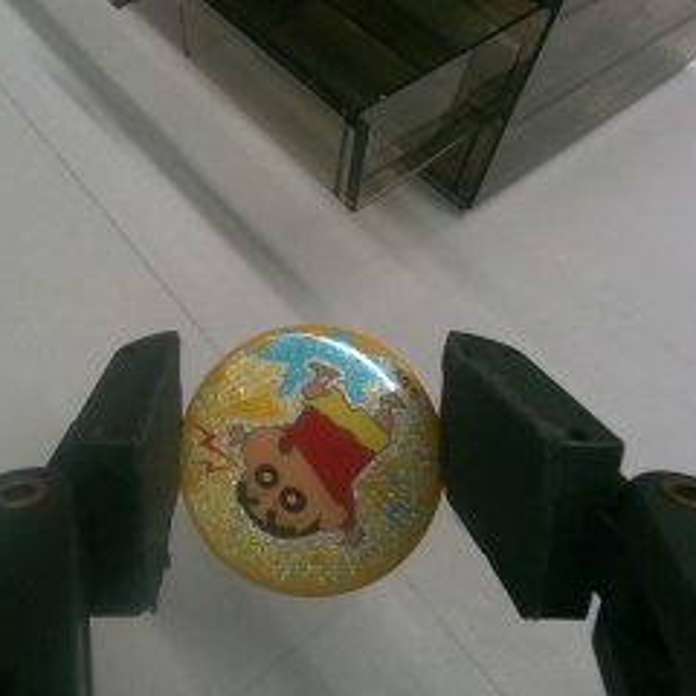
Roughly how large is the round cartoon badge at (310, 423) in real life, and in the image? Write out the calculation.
True size ~ 3.7 cm
Edges: (310, 326), (310, 595)
Size in the image = 595 - 326 = 269 px
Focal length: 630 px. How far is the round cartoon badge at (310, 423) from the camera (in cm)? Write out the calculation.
Depth = focal length * true size / size in the image = 630 * 3.7 / 269 = 8.7 cm
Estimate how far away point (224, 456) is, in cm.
8.5
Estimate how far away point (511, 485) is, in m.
0.076
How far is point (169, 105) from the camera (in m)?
0.237
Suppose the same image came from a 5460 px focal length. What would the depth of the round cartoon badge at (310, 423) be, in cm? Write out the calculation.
Depth = focal length * true size / size in the image = 5460 * 3.7 / 269 = 75.1 cm
